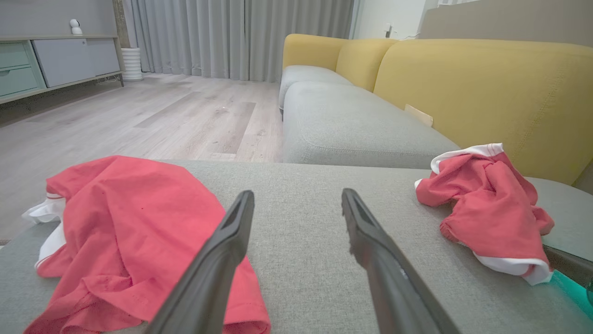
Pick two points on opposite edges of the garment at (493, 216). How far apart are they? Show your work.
Actual size ≈ 18.8 cm
Edge pixels: (445, 153), (542, 282)
Size in the image = √((542 − 445)² + (282 − 153)²) = 161 px
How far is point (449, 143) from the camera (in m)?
0.725
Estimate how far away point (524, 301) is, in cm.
21.2
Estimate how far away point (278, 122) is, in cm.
181.5
